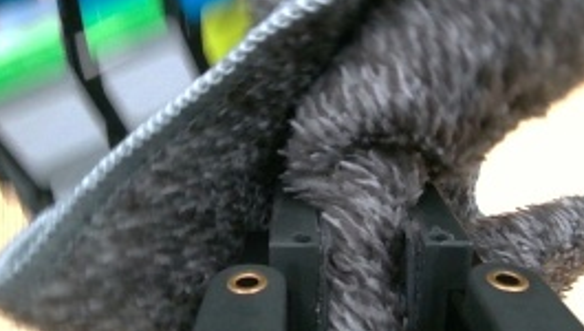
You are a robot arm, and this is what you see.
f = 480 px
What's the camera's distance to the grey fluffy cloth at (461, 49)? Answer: Estimated at 8 cm.
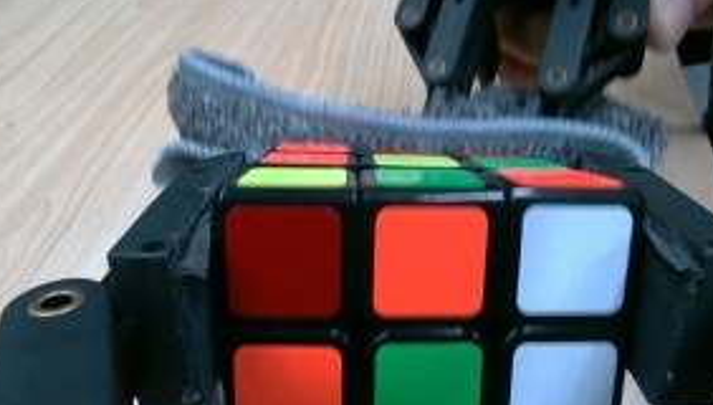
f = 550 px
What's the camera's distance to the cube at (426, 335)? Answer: Estimated at 8 cm.
